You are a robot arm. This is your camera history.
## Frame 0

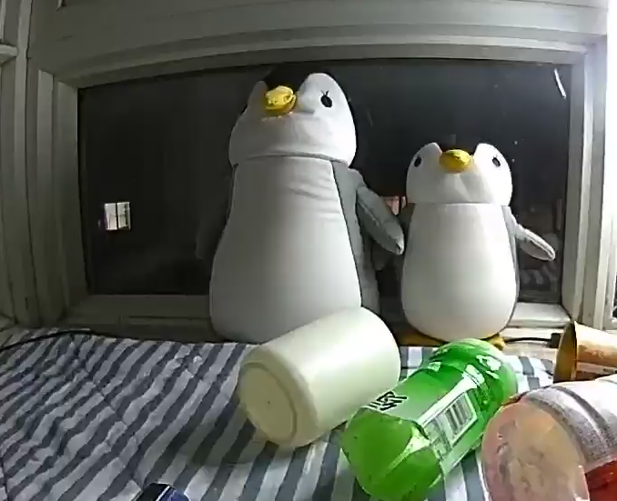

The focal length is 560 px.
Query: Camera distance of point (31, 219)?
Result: 70.9 centimeters
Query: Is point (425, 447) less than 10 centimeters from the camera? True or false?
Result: false
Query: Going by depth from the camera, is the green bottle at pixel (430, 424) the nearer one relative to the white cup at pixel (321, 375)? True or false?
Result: true
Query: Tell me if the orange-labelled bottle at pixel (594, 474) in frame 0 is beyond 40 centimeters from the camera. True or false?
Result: false
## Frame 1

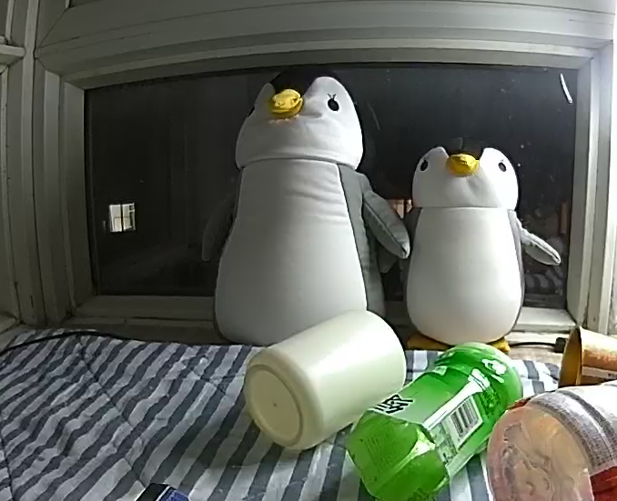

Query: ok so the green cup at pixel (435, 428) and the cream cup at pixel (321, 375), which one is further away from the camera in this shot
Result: the cream cup
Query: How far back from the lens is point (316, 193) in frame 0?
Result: 53.5 centimeters
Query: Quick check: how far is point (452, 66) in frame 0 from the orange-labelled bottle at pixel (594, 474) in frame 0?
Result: 52.6 centimeters
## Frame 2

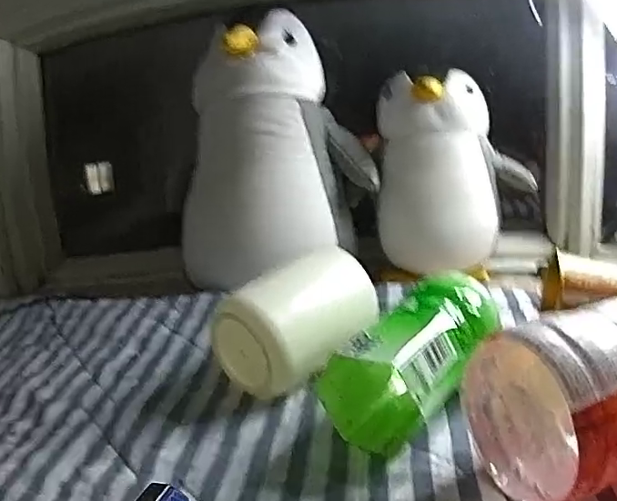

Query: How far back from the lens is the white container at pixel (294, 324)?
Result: 33.6 centimeters
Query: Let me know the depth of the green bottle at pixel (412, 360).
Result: 26.9 centimeters
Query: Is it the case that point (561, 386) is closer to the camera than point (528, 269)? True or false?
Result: true
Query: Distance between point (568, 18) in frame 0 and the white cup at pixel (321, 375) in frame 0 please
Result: 44.7 centimeters
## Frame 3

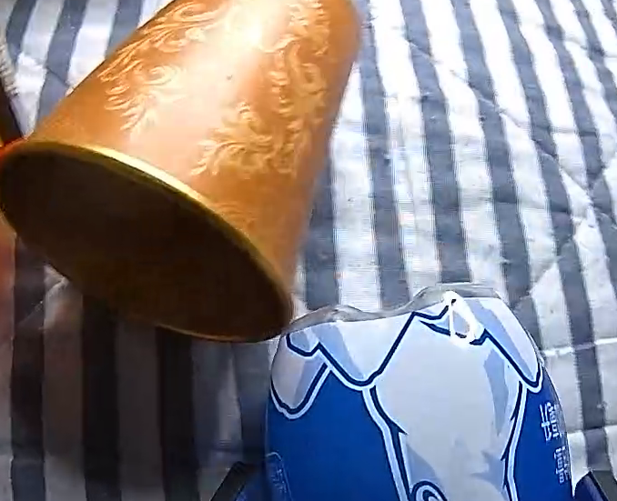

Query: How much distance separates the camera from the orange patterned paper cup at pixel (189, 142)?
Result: 9.5 centimeters
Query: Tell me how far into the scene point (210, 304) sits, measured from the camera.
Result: 14.4 centimeters
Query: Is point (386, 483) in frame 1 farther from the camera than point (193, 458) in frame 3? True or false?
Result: true
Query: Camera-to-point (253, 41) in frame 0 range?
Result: 60.9 centimeters
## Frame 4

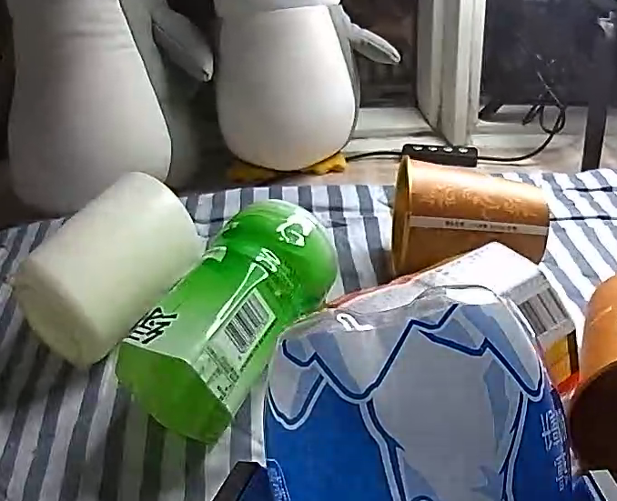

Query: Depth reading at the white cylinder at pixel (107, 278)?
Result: 28.4 centimeters
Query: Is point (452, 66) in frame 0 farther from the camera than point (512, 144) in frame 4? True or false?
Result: true
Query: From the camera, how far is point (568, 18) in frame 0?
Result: 50.9 centimeters
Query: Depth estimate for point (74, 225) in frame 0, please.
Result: 75.1 centimeters
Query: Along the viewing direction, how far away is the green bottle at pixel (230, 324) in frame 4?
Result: 23.8 centimeters
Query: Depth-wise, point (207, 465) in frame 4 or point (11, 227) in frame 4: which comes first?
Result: point (207, 465) in frame 4
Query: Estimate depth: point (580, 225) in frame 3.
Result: 18.4 centimeters
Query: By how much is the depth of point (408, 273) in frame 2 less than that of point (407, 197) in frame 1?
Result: 9.0 centimeters
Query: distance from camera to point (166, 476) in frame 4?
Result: 23.3 centimeters
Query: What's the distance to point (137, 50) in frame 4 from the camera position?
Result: 42.2 centimeters
